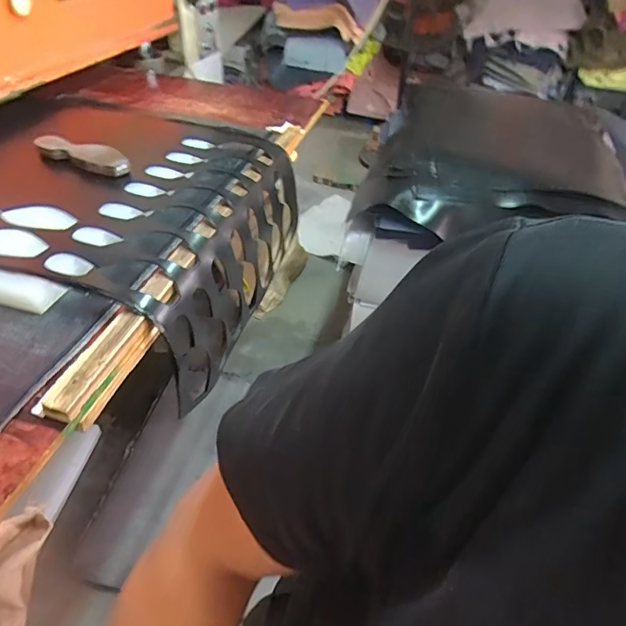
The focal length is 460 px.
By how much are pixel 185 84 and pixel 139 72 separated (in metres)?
0.248

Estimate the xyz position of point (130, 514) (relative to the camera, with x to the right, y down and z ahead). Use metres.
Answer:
(-0.501, 0.555, 1.272)

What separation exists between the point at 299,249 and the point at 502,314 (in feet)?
6.586

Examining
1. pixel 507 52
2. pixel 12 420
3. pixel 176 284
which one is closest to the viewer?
pixel 12 420

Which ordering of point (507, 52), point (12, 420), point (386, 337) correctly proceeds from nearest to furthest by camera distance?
point (386, 337) → point (12, 420) → point (507, 52)

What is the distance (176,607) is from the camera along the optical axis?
27.2 cm

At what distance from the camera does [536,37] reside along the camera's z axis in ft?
7.585

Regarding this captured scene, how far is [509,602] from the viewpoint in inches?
5.22

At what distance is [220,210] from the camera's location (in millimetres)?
796

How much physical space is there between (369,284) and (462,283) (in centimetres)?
118.7

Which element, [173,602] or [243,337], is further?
[243,337]

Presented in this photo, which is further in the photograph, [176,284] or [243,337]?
[243,337]

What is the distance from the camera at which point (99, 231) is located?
0.704 meters

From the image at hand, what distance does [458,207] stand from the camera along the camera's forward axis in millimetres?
1101

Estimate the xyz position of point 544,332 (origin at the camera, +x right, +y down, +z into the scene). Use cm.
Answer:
(6.7, 0.6, 13.4)

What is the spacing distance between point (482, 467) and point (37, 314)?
25.10 inches

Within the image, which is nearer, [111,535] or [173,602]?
[173,602]

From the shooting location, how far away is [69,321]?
60.0 centimetres

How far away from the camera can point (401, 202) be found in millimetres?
1123

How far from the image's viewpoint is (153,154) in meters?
0.974

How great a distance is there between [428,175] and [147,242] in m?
0.762

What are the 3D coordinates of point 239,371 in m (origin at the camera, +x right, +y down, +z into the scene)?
(-0.298, 0.238, 1.866)

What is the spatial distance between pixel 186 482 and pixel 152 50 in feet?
4.419
